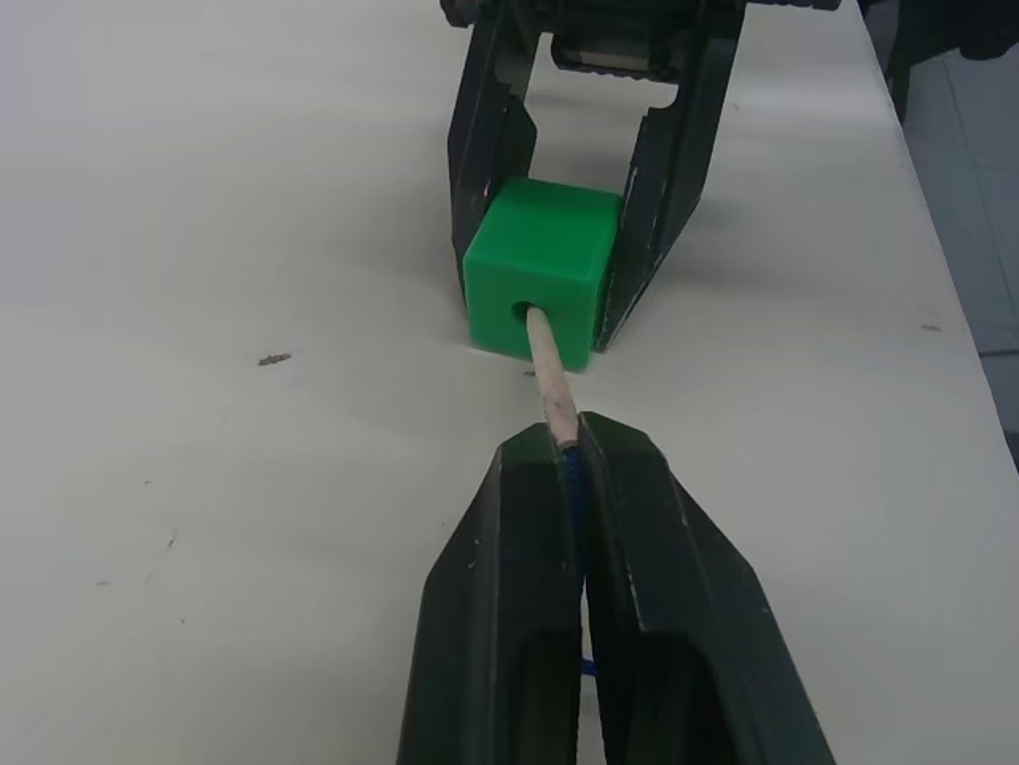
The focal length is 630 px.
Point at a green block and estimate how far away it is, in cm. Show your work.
Position in the image: (538, 284)
Endpoints: (463, 257), (606, 284)
Span in pixels = sqrt((606 - 463)^2 + (284 - 257)^2) = 146 px
Real span: about 3.0 cm
Depth = focal length * real span / span in pixels = 630 * 3.0 / 146 = 12.9 cm
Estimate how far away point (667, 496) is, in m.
0.070
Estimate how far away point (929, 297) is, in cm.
16.7
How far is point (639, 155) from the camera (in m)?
0.137
